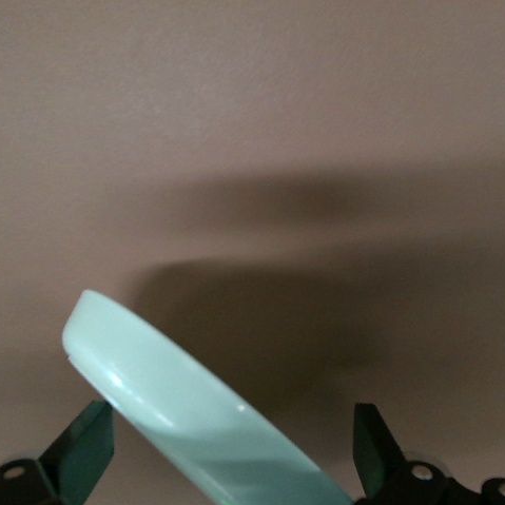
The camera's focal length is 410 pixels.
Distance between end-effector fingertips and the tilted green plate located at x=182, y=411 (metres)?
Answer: 0.056
